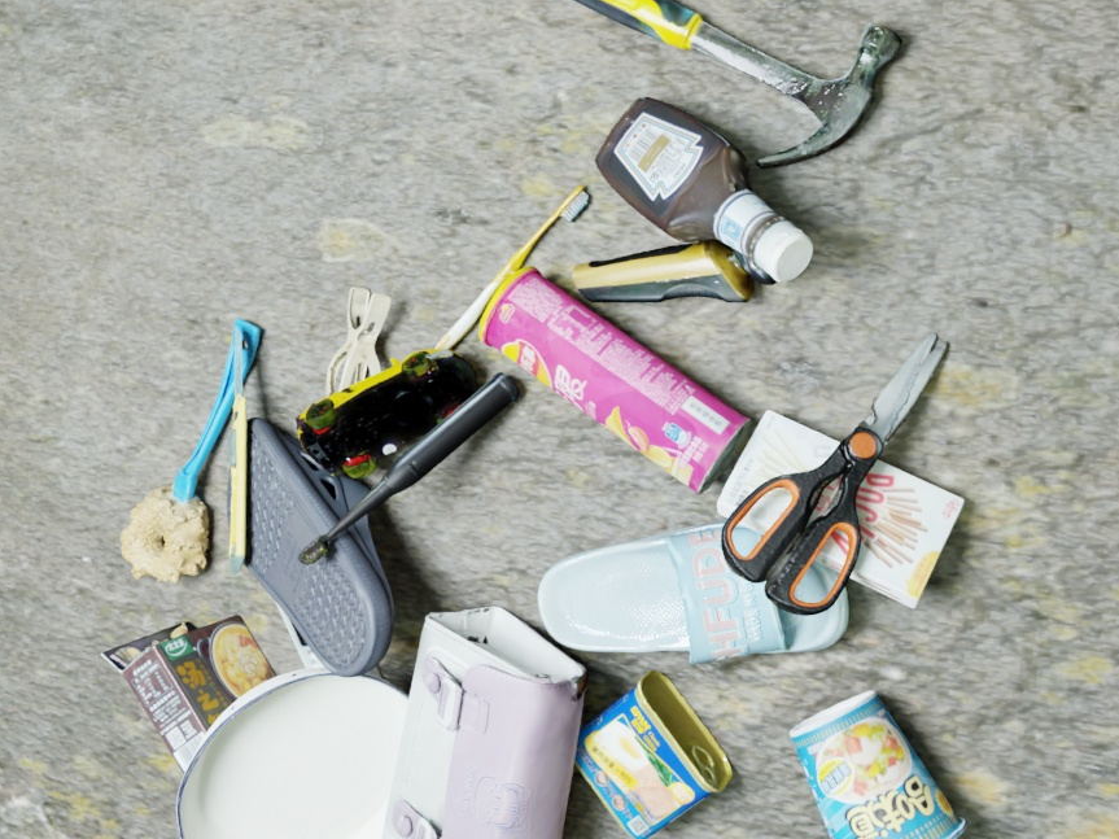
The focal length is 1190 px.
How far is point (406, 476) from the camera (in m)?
0.909
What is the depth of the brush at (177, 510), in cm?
104.9
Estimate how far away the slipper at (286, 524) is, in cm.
98.1
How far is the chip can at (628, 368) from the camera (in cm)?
90.3
